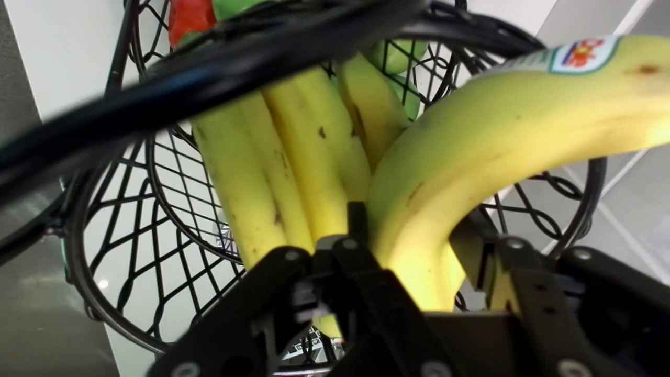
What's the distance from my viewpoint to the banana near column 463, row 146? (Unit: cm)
12.5
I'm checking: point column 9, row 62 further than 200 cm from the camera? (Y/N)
N
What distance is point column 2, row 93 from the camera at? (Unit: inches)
48.9
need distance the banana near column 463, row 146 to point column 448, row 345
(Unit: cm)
6.5
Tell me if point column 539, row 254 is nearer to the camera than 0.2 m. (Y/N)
Y
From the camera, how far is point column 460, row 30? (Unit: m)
0.114
